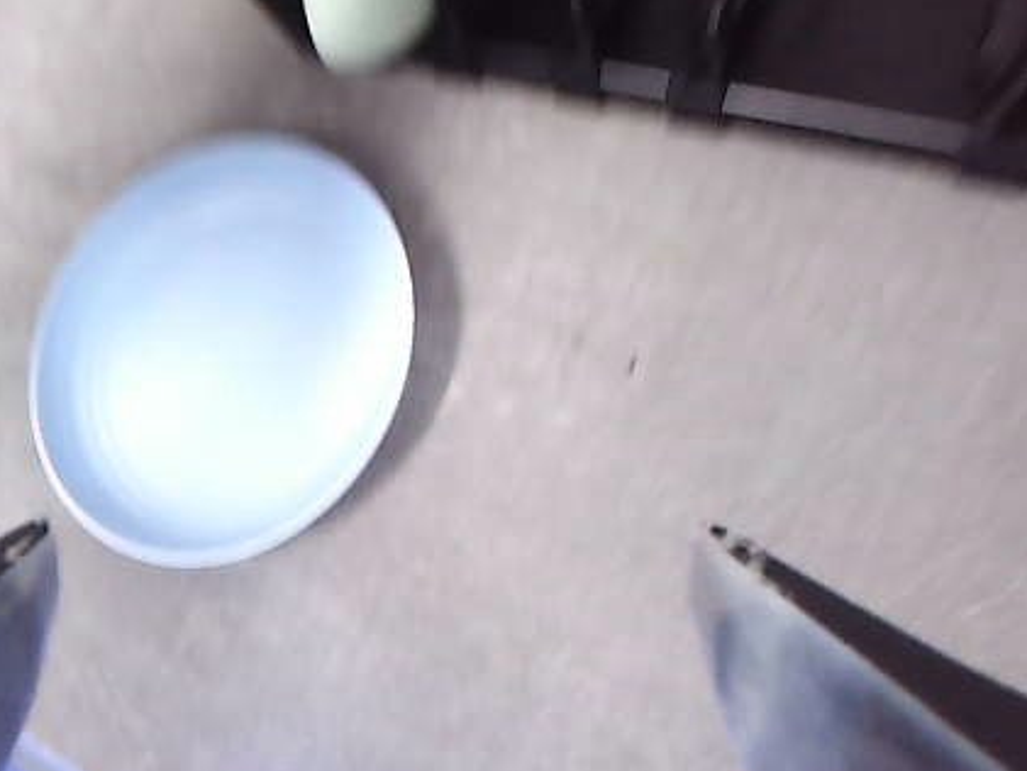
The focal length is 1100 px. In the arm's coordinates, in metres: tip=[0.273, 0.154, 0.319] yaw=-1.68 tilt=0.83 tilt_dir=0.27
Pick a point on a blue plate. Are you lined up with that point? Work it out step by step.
Blue plate: at (225, 335)
Spot straight below the gripper: (703, 706)
Error right in the picture ≈ -0.203 m
Error up in the picture ≈ 0.169 m
Picture right, in the arm's axes = (cos(yaw), sin(yaw)) = (cos(-1.68), sin(-1.68)) = (-0.109, -0.994)
Picture up, in the arm's axes = (-sin(yaw), cos(yaw)) = (0.994, -0.109)
Move = error right × picture right + error up × picture up = -0.203 × (-0.109, -0.994) + 0.169 × (0.994, -0.109) = (0.190, 0.183) m
Target = tip + move = (0.273, 0.154) + (0.190, 0.183) = (0.463, 0.337) m
Distance to move = √(0.190² + 0.183²) = 0.264 m
Lined up (within 0.02 m)? 0.264 ≥ 0.02, so no
